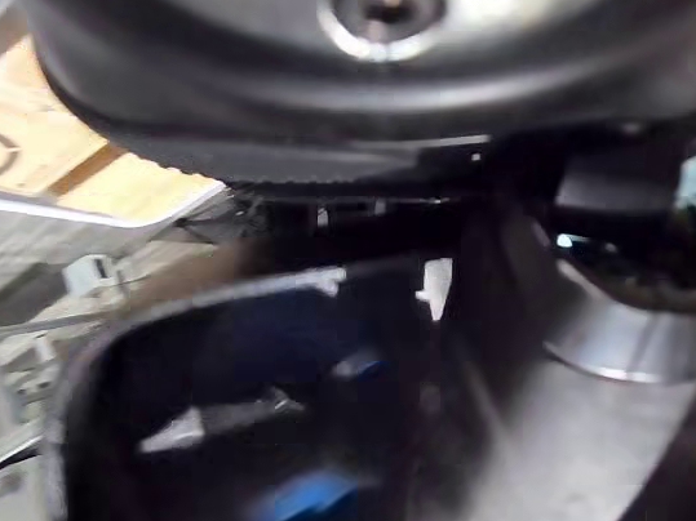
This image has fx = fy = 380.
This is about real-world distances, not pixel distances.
The spot at (624, 72) lies at a distance from the spot at (499, 341) of about 0.041m.
From the viewpoint of this photo, the spot at (632, 3) is 0.038m away.
The spot at (490, 161) and the spot at (261, 284) differ in depth, and the closer of them is the spot at (490, 161).
